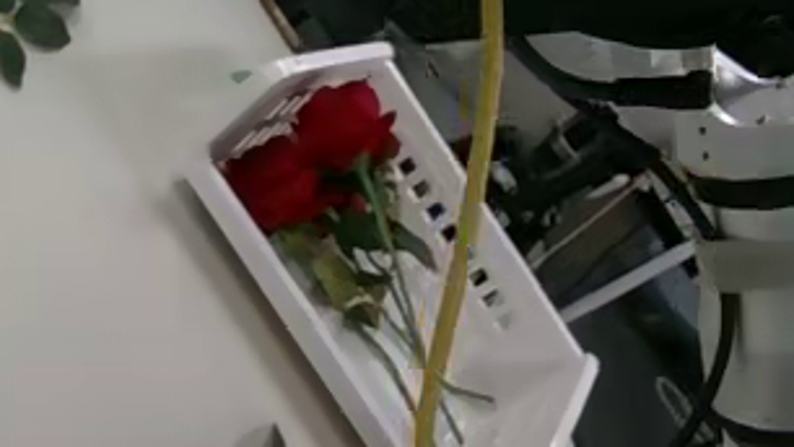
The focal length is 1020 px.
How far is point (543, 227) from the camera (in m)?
1.301
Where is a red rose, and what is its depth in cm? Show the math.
Pixel: (333, 128)
Edge pixels: (296, 136), (393, 117)
Size in the image = sqrt((393 - 296)^2 + (136 - 117)^2) = 99 px
True size: about 7.7 cm
Distance = focal length * true size / size in the image = 1020 * 7.7 / 99 = 79.3 cm
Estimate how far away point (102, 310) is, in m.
0.649
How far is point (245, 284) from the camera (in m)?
0.791
